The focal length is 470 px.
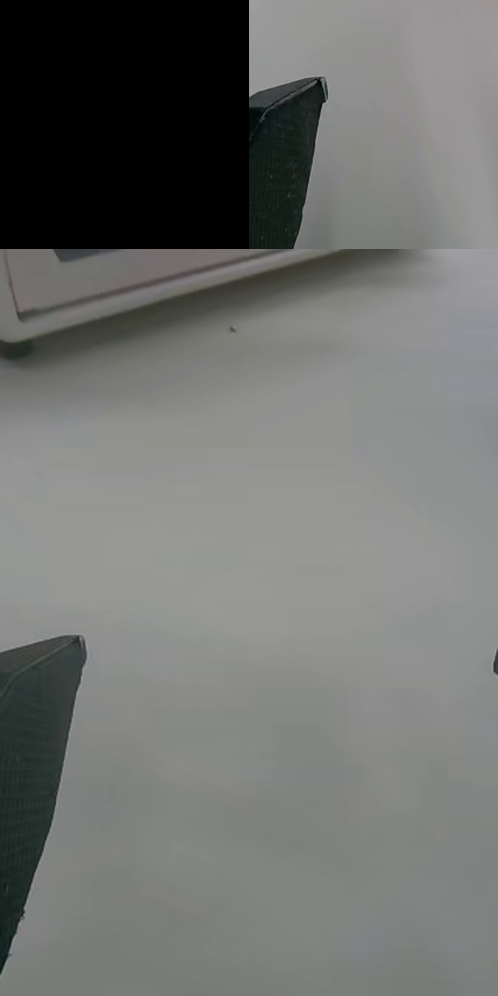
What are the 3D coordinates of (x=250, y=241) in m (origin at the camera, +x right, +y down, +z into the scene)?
(-0.017, 0.016, 0.074)

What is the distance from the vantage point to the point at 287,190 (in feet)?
0.29

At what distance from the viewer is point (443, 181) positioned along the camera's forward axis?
198 mm

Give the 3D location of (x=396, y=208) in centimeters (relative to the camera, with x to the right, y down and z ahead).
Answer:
(1.0, 3.3, 19.6)

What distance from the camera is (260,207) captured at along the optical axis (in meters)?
0.08

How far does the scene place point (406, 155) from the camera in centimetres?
20.9

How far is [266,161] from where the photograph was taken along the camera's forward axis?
3.10 inches

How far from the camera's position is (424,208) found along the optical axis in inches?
7.61

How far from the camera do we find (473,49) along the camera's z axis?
0.769ft

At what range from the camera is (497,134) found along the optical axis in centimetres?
20.3

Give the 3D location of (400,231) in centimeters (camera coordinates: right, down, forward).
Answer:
(1.1, 4.1, 19.0)

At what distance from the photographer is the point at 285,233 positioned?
0.282ft
